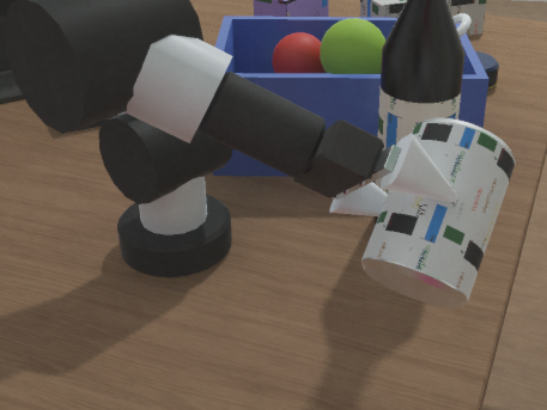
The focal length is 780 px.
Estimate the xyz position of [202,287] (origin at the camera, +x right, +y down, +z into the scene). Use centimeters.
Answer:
(-6.3, 7.4, 71.9)

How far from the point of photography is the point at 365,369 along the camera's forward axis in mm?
622

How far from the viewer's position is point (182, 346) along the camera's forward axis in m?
0.654

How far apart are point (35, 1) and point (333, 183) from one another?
0.207 m

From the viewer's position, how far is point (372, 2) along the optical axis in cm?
121.1

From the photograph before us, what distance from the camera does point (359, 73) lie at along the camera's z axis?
2.830 ft

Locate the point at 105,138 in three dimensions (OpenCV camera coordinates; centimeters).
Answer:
(-14.5, -5.9, 69.7)

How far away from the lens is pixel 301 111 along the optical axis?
1.614 ft

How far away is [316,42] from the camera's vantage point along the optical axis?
2.972 feet

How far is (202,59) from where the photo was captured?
1.544ft

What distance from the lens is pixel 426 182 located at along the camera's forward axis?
0.461 meters

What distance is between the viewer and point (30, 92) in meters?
0.484

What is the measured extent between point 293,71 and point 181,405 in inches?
17.28

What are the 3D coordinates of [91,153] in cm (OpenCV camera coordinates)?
(-21.3, -6.1, 94.1)

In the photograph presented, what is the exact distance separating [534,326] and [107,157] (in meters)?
1.284
